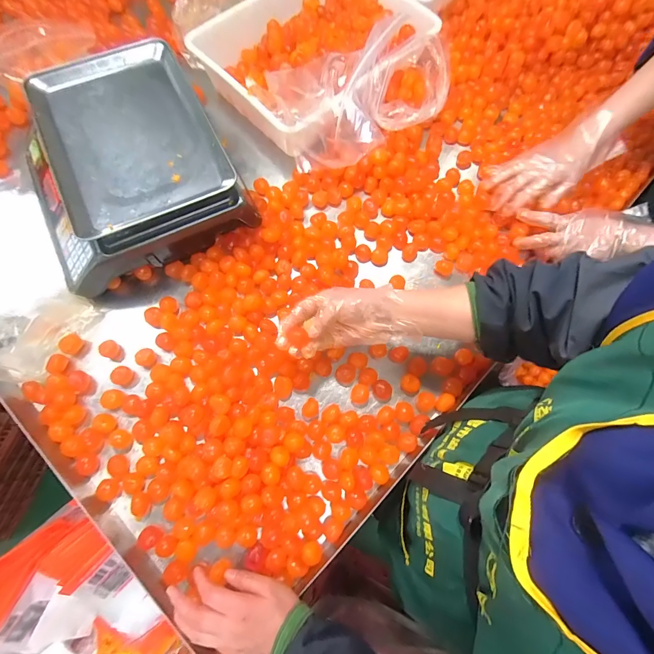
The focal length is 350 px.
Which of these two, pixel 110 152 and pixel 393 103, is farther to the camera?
pixel 393 103

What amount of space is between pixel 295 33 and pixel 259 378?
68.3 centimetres

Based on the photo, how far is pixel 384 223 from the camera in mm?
639

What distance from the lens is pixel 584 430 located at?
21.6 cm

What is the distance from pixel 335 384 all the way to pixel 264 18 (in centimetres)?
77.0

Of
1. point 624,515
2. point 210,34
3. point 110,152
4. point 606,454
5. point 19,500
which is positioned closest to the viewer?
point 624,515

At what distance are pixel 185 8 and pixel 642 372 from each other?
88.1 centimetres

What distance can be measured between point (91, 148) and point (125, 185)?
8.6 centimetres

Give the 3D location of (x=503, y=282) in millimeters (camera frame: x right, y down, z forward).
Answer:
(206, -51, 405)

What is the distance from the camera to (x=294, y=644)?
36.6cm

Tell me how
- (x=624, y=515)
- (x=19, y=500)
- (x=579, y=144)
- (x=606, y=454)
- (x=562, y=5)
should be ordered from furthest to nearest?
1. (x=19, y=500)
2. (x=562, y=5)
3. (x=579, y=144)
4. (x=606, y=454)
5. (x=624, y=515)

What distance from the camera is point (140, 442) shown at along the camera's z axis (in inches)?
20.47

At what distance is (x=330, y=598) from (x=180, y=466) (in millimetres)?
503

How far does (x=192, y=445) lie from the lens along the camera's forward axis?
51.4 centimetres

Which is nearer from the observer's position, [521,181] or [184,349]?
[184,349]

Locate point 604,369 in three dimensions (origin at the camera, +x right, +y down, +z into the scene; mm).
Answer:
(210, 32, 263)

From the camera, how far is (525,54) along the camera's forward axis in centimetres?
74.7

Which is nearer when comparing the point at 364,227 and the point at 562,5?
the point at 364,227

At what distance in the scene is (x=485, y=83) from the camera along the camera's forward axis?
74.8cm

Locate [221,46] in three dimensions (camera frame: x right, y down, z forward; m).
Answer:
(-0.210, -0.558, 0.689)

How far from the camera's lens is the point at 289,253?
60.7 centimetres

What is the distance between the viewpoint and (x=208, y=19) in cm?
67.9

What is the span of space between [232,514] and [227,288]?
341 mm
